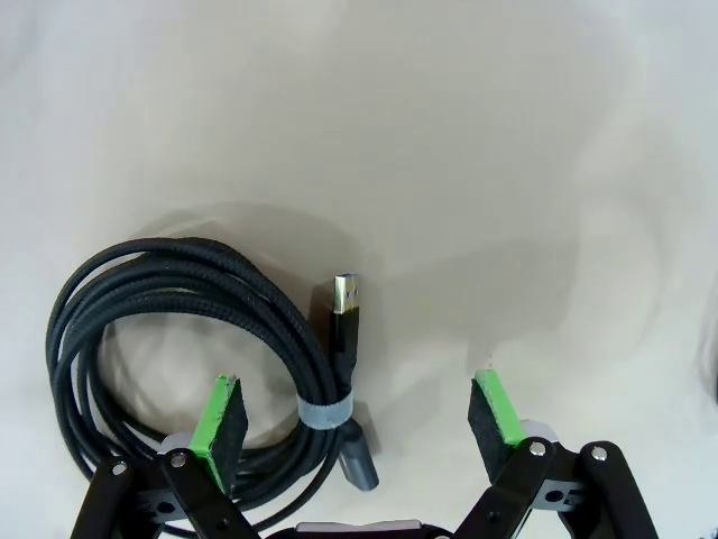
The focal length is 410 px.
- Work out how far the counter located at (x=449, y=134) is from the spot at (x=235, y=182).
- Approx. 0.075 m
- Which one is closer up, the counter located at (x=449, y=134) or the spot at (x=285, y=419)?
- The counter located at (x=449, y=134)
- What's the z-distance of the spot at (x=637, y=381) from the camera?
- Approx. 0.173 m
